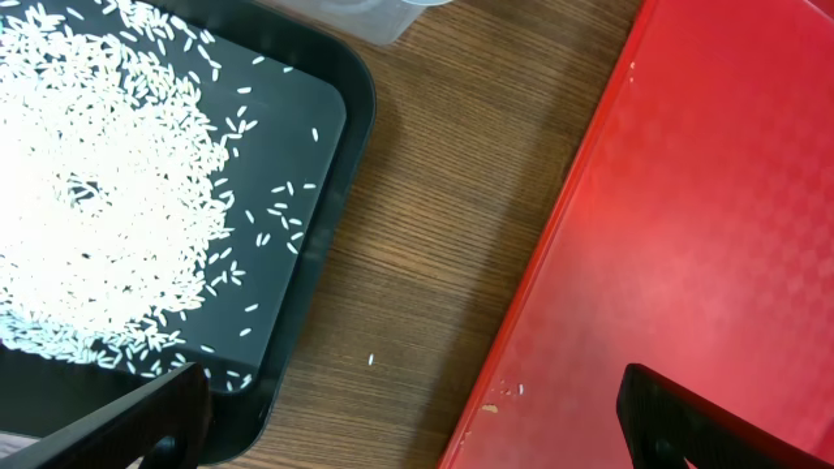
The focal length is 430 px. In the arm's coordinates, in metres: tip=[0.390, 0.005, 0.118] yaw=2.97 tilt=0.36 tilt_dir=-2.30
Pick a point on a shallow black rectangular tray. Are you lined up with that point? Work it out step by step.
Shallow black rectangular tray: at (54, 391)
Spot straight below the gripper: (368, 263)
Error right in the picture ≈ -0.141 m
Error up in the picture ≈ -0.051 m
Picture right, in the arm's axes = (cos(yaw), sin(yaw)) = (cos(2.97), sin(2.97)) = (-0.985, 0.171)
Picture up, in the arm's axes = (-sin(yaw), cos(yaw)) = (-0.171, -0.985)
Move = error right · picture right + error up · picture up = -0.141 · (-0.985, 0.171) + (-0.051) · (-0.171, -0.985) = (0.148, 0.026) m
Target = tip + move = (0.390, 0.005) + (0.148, 0.026) = (0.538, 0.031) m
Length of the move = √(0.148² + 0.026²) = 0.150 m
Lined up (within 0.02 m)? 0.150 ≥ 0.02, so no
